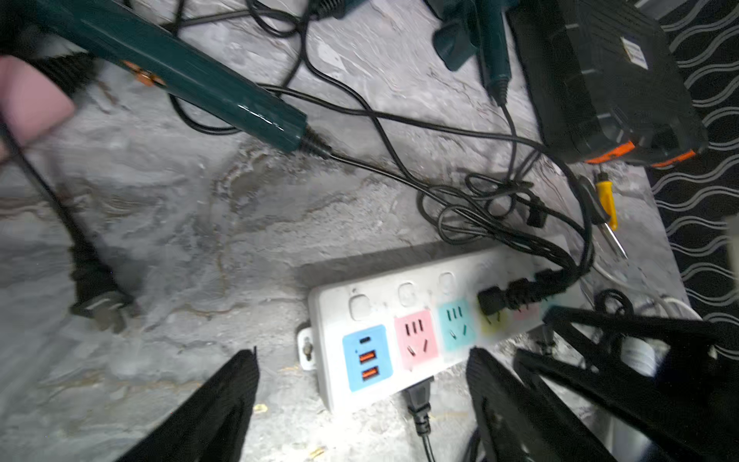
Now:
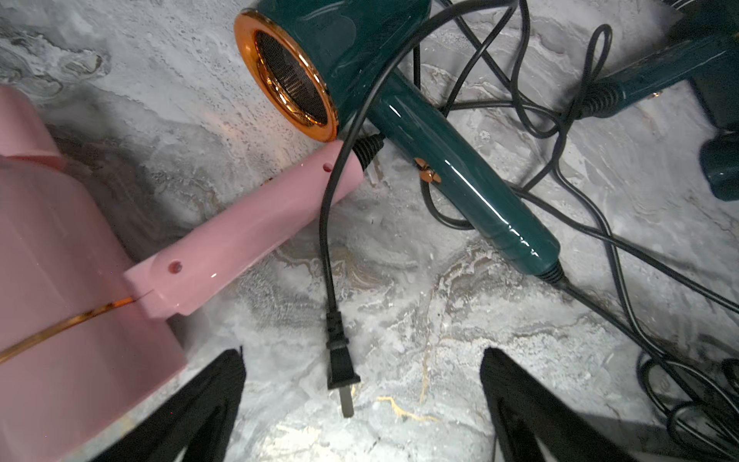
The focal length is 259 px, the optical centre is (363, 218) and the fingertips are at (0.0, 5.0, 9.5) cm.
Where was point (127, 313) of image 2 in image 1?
out of view
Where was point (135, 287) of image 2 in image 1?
out of view
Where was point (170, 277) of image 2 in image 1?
out of view
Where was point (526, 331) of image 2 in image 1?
[318, 205]
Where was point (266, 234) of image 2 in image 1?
out of view
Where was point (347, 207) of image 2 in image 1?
[75, 140]
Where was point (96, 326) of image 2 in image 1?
out of view
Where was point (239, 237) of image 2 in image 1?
out of view
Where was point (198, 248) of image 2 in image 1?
out of view
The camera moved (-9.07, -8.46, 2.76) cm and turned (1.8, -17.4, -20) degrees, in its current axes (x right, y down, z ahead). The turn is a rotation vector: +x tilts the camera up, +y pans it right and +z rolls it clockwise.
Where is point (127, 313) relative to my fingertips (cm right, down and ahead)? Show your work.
Match in image 1: out of view, so can't triangulate
Estimated depth ≈ 11.3 cm
Right of the camera ≈ -10.3 cm
Down from the camera ≈ 3.9 cm
From the fingertips = (right, down, depth) − fingertips = (-10.3, 3.9, 11.3) − (0.0, 5.0, 9.5) = (-10.3, -1.1, 1.8) cm
Would closing now pinch that exact spot? no
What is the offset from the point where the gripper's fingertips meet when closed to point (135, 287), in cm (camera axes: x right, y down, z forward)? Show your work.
Match in image 1: out of view, so can't triangulate
Estimated depth ≈ 11.9 cm
Right of the camera ≈ -10.5 cm
Down from the camera ≈ 3.0 cm
From the fingertips = (right, down, depth) − fingertips = (-10.5, 3.0, 11.9) − (0.0, 5.0, 9.5) = (-10.5, -2.0, 2.4) cm
Would closing now pinch that exact spot? no
